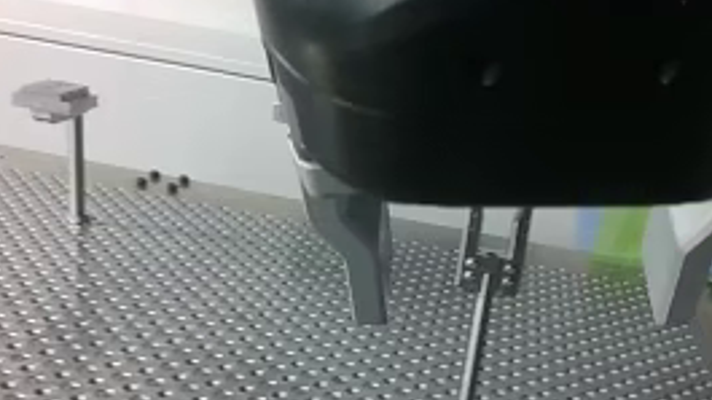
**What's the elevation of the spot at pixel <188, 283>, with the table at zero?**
It's 0.0 cm up.

